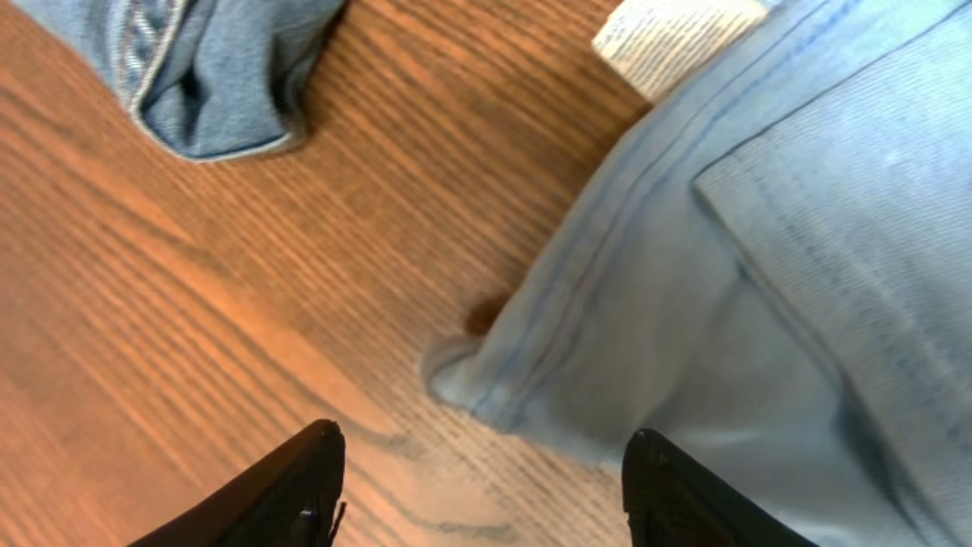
- gripper advance to level with the blue fabric @ (737, 316): 2.3 centimeters.
- Wrist camera up/down from the gripper axis toward the blue fabric @ (737, 316): Up.
- the blue fabric @ (737, 316) L-R distance from jaws: Right: 5.6 centimeters.
